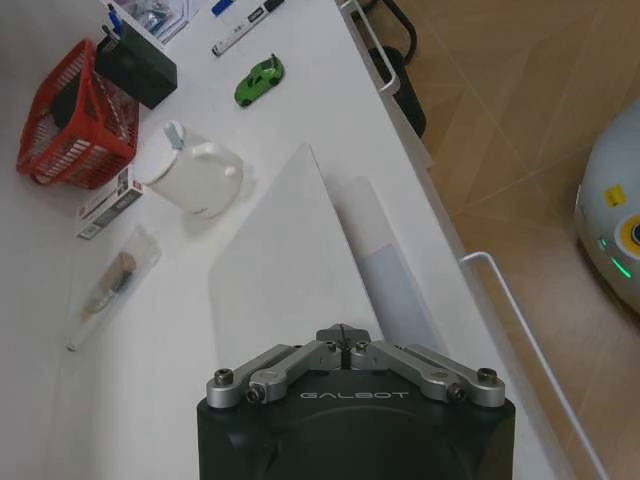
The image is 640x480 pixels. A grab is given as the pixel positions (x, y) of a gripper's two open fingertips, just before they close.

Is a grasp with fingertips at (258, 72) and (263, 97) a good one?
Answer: Yes

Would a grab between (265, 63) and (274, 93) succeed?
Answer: Yes

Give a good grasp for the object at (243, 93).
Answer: [[237, 105], [287, 68]]

